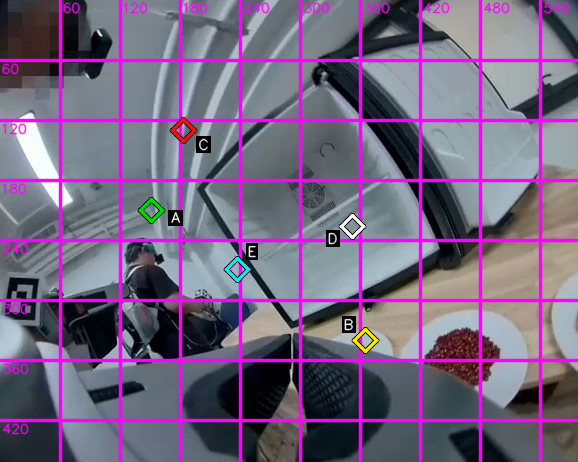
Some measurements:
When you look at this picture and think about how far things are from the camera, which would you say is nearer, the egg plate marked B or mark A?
the egg plate marked B

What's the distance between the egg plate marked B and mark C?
about 1.42 meters

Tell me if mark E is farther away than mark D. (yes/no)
yes

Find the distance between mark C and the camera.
about 0.96 meters

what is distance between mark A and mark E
about 1.72 meters

